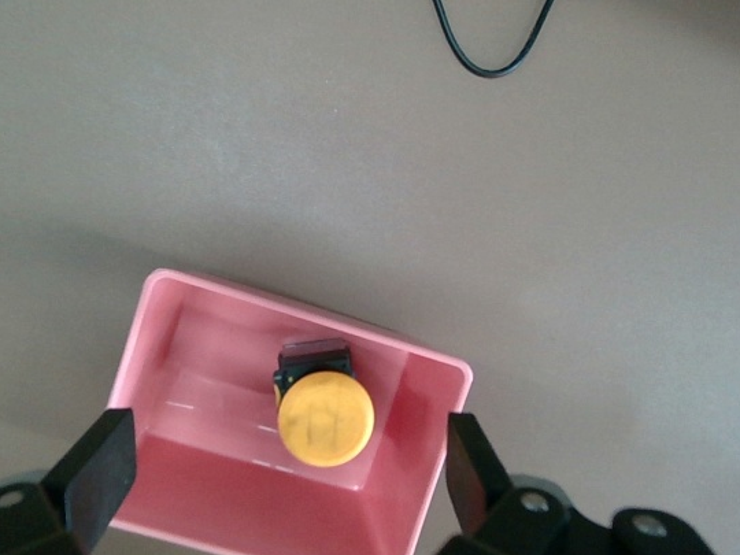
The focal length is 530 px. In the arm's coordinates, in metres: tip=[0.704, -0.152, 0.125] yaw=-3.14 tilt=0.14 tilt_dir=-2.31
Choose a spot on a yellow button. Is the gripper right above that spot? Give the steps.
Yellow button: at (325, 418)
Going straight down, the gripper lands at: (288, 354)
Error right in the image ≈ 0.013 m
Error up in the image ≈ -0.015 m
Image right, in the arm's axes = (cos(yaw), sin(yaw)) = (cos(-3.14), sin(-3.14)) = (-1.000, -0.002)
Image up, in the arm's axes = (-sin(yaw), cos(yaw)) = (0.002, -1.000)
Move = error right × image right + error up × image up = 0.013 × (-1.000, -0.002) + (-0.015) × (0.002, -1.000) = (-0.013, 0.015) m
New position = tip + move = (0.704, -0.152) + (-0.013, 0.015) = (0.691, -0.137) m
Length of the move = √((-0.013)² + 0.015²) = 0.01985 m
Lined up (within 0.02 m)? 0.01985 < 0.02, so yes
